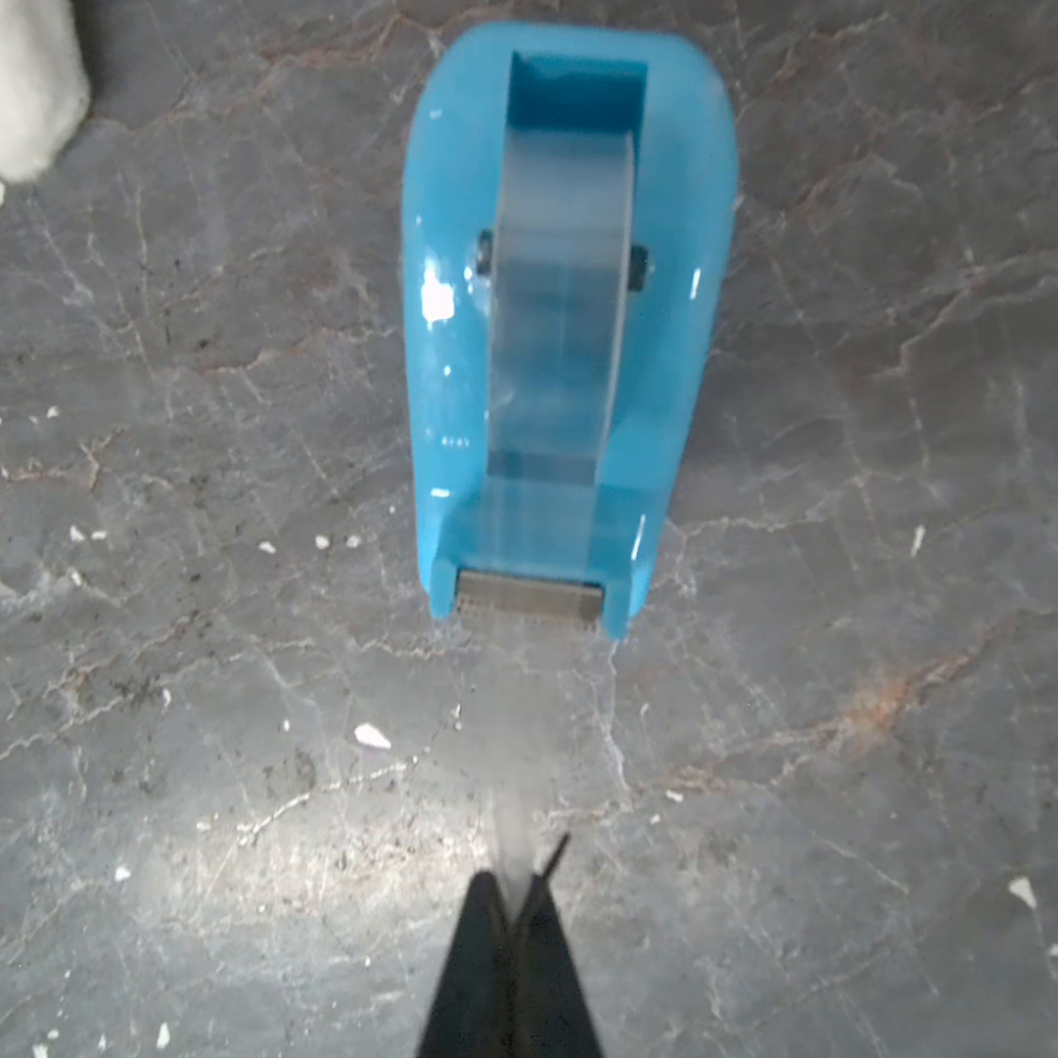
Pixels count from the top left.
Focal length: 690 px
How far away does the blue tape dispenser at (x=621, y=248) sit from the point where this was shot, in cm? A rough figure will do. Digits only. 10
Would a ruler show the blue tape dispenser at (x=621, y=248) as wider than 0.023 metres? Yes.
